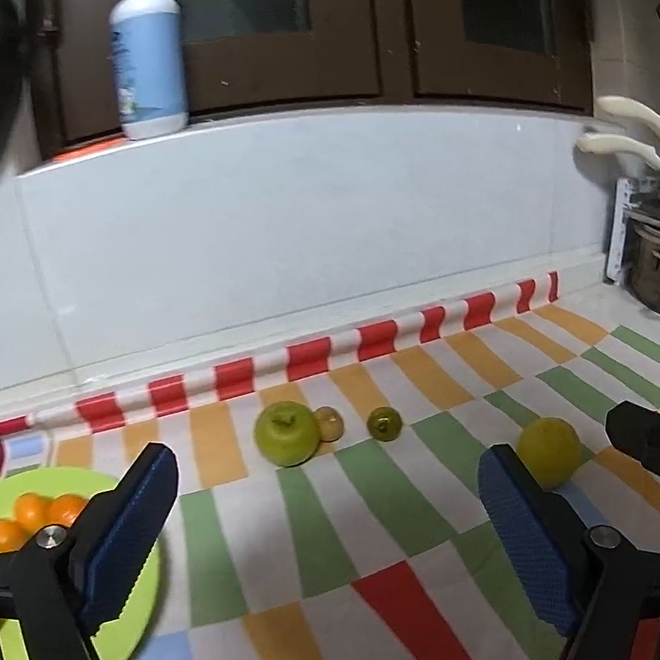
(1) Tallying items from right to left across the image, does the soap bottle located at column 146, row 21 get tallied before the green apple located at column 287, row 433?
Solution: no
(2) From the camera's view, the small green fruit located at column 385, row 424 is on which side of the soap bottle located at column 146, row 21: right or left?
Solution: right
